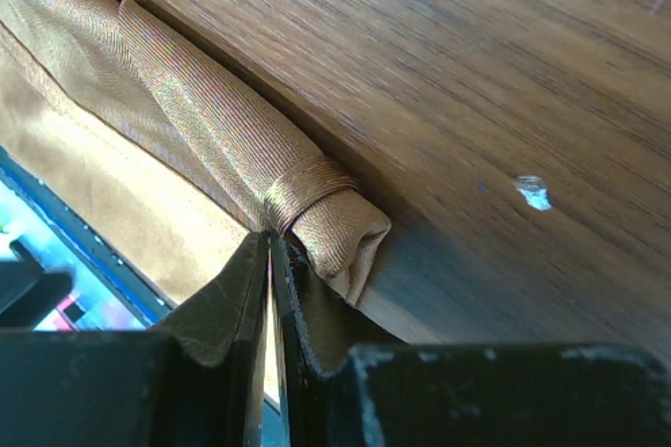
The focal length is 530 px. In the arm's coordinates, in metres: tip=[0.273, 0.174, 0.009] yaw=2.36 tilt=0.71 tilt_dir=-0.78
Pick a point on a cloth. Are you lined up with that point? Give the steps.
Cloth: at (72, 75)
Spot straight below the gripper: (282, 228)
Error right in the image ≈ -0.089 m
Error up in the image ≈ 0.012 m
Image right, in the arm's axes = (cos(yaw), sin(yaw)) = (cos(2.36), sin(2.36)) = (-0.710, 0.704)
Image up, in the arm's axes = (-sin(yaw), cos(yaw)) = (-0.704, -0.710)
Move = error right × image right + error up × image up = -0.089 × (-0.710, 0.704) + 0.012 × (-0.704, -0.710) = (0.055, -0.071) m
Goal = tip + move = (0.273, 0.174) + (0.055, -0.071) = (0.328, 0.103) m
Distance to move = √(0.055² + (-0.071)²) = 0.090 m
Lined up (within 0.02 m)? 0.090 ≥ 0.02, so no
